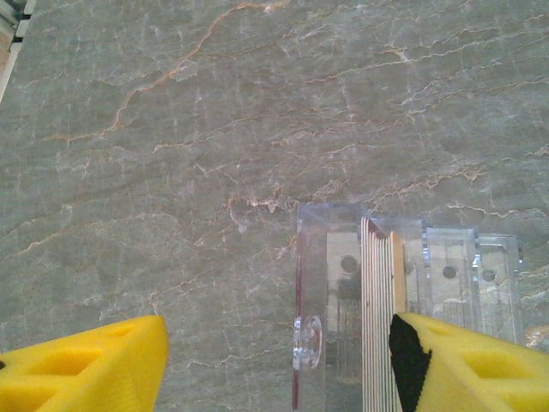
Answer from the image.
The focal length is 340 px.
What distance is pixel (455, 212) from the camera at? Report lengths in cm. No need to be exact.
approximately 20 cm
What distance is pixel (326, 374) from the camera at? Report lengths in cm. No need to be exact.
approximately 20 cm
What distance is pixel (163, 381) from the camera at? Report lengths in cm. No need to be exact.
approximately 22 cm
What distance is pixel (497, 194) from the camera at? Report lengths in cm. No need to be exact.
approximately 20 cm
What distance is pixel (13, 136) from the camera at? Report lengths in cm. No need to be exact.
approximately 32 cm
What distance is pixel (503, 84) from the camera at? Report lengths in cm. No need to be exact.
approximately 21 cm
